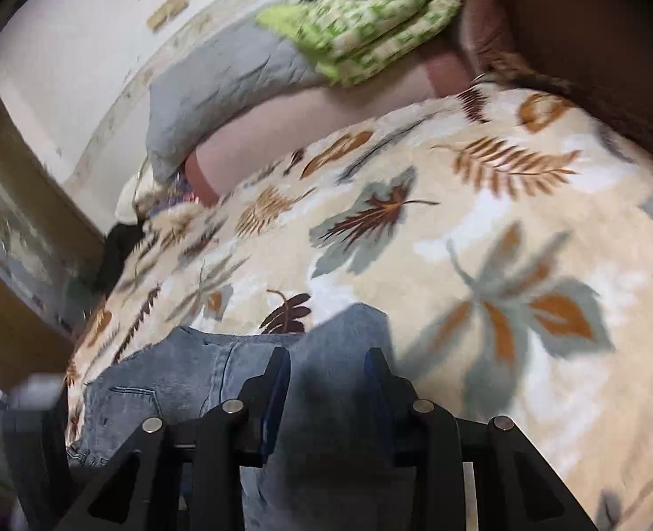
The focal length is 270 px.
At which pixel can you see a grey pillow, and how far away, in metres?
[231,84], 0.515 metres

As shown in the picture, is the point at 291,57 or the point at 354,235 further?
the point at 291,57

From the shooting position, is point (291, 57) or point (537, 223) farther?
point (291, 57)

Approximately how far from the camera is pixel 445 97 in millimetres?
466

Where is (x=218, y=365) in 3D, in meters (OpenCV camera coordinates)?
(-0.090, 0.081, 0.203)

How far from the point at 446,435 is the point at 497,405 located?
86 mm

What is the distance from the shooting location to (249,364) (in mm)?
193

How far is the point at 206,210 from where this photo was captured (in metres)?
0.688

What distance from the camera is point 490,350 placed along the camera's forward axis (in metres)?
0.137

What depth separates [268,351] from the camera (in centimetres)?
19.9

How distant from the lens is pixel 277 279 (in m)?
0.303

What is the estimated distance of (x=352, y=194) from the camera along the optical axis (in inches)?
13.42

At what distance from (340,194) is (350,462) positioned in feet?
1.022

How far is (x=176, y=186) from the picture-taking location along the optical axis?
0.730 metres

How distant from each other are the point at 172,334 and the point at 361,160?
1.188ft

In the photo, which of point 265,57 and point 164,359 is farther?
point 265,57

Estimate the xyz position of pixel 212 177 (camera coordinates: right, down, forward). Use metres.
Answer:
(-0.312, -0.245, 0.684)

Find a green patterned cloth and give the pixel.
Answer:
(365, 18)
